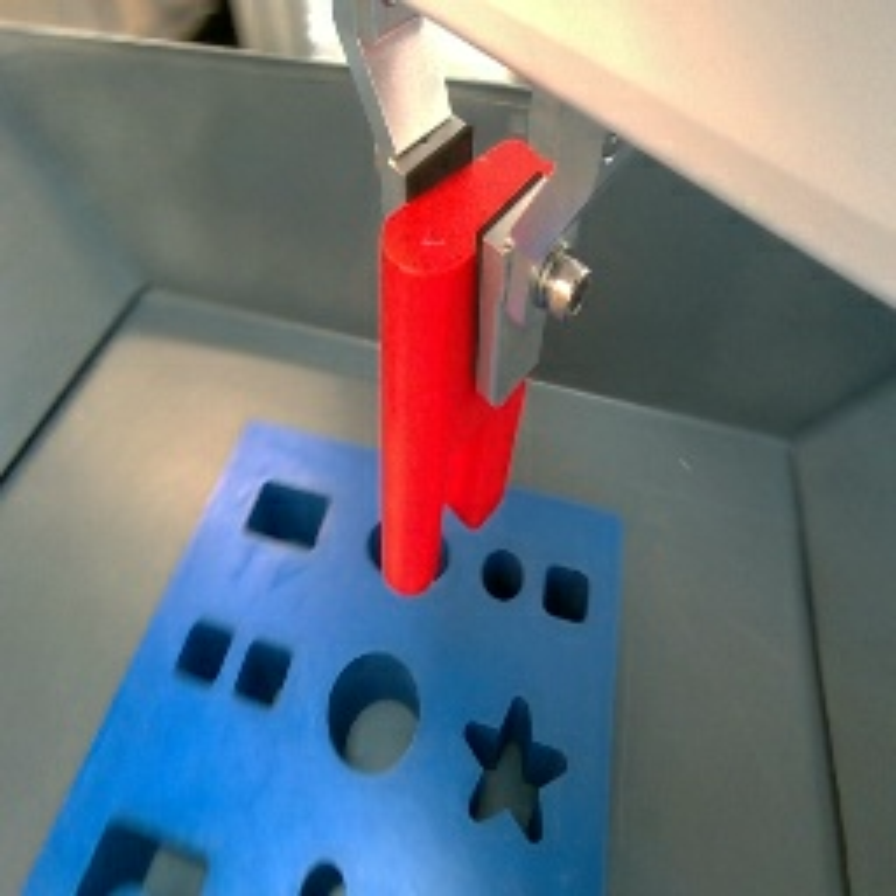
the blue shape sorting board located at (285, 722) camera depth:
25.0 centimetres
